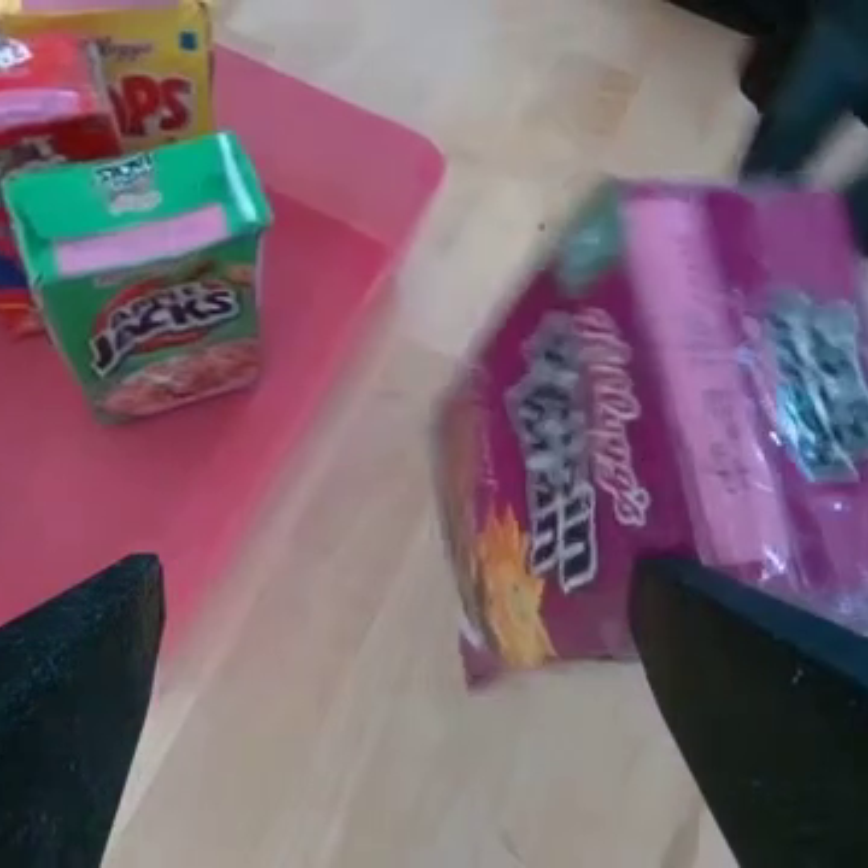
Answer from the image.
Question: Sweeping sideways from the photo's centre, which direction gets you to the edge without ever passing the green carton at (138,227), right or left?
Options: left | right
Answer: right

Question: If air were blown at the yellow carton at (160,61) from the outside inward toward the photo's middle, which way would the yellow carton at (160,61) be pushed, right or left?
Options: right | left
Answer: right

